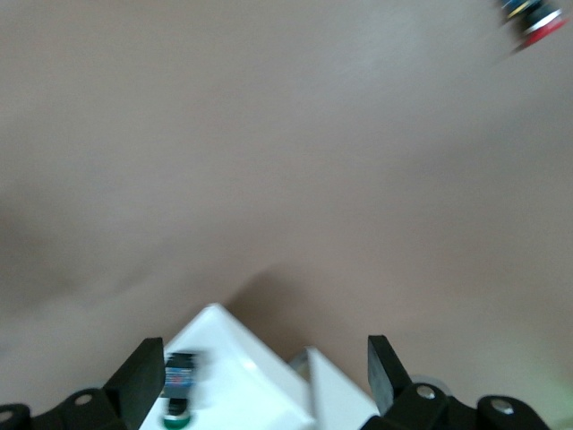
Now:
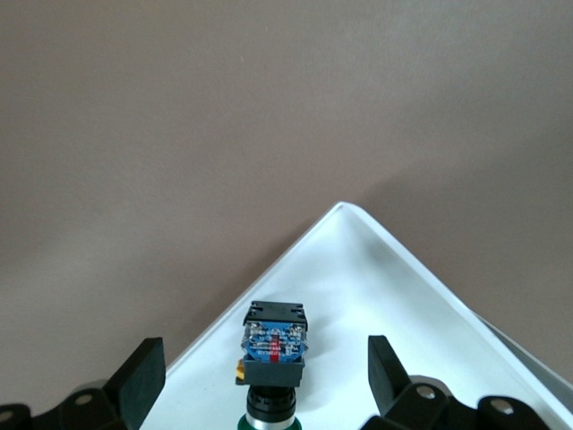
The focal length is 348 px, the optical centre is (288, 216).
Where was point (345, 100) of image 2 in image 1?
[234, 226]
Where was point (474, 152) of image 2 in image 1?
[314, 254]
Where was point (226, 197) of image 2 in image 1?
[166, 280]
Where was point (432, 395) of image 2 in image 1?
on the gripper
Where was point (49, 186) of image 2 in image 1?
[60, 274]
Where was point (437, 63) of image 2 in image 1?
[288, 204]
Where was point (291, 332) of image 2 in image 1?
[185, 372]
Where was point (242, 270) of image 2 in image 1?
[177, 321]
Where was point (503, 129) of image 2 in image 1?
[330, 241]
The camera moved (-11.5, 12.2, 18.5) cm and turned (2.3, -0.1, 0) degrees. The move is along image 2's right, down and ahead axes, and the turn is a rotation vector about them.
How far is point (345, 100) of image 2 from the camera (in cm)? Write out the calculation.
Same point in image 1: (234, 226)
Lens distortion: small
With the camera's turn undone = (234, 226) rotated by (-2.3, 0.1, 0) degrees = (235, 240)
Shift in y = 240 - 100 = 140 px
Pixels from centre = 240 - 216 = 24 px
Depth = (focal length * move down - pixels from centre * move ahead) / shift = (348 * 12.2 - 24 * 18.5) / 140 = (4245.6 - 444) / 140 = 3801.6 / 140 = 27.2 cm
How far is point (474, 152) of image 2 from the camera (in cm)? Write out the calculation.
Same point in image 1: (314, 254)
Lens distortion: small
With the camera's turn undone = (314, 254) rotated by (-2.3, 0.1, 0) degrees = (315, 268)
Shift in x = 315 - 474 = -159 px
Pixels from centre = 315 - 288 = 27 px
Depth = (focal length * move right - pixels from centre * move ahead) / shift = (348 * (-11.5) - 27 * 18.5) / (-159) = (-4002 - 499.5) / (-159) = -4501.5 / (-159) = 28.3 cm
